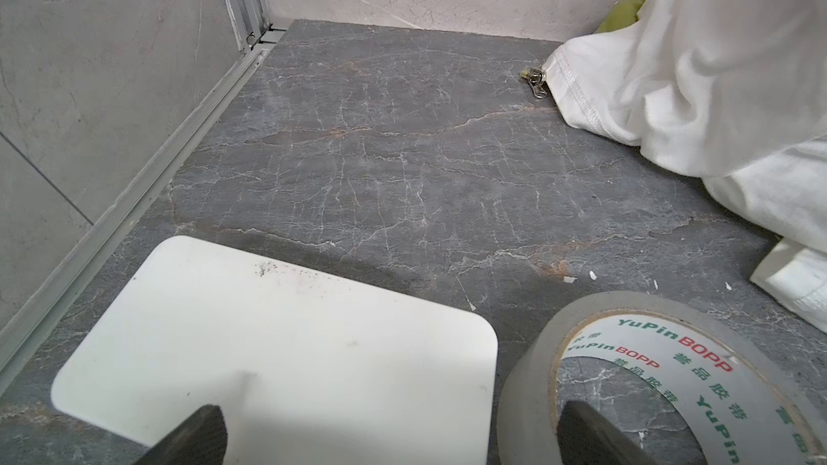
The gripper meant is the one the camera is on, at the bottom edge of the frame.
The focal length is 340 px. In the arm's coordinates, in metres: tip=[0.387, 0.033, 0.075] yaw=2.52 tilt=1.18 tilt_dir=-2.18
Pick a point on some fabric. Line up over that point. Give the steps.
Fabric: at (740, 81)
Spot straight below the gripper: (390, 447)
Offset right in the picture ≈ 0.193 m
Offset up in the picture ≈ 0.158 m
Picture right, in the arm's axes = (cos(yaw), sin(yaw)) = (cos(2.52), sin(2.52)) = (-0.813, 0.582)
Picture up, in the arm's axes = (-sin(yaw), cos(yaw)) = (-0.582, -0.813)
Move = offset right × picture right + offset up × picture up = 0.193 × (-0.813, 0.582) + 0.158 × (-0.582, -0.813) = (-0.249, -0.016) m
New position = tip + move = (0.387, 0.033) + (-0.249, -0.016) = (0.138, 0.017) m
Length of the move = √((-0.249)² + (-0.016)²) = 0.250 m
Lined up to begin with (within 0.02 m)? 0.250 ≥ 0.02, so no
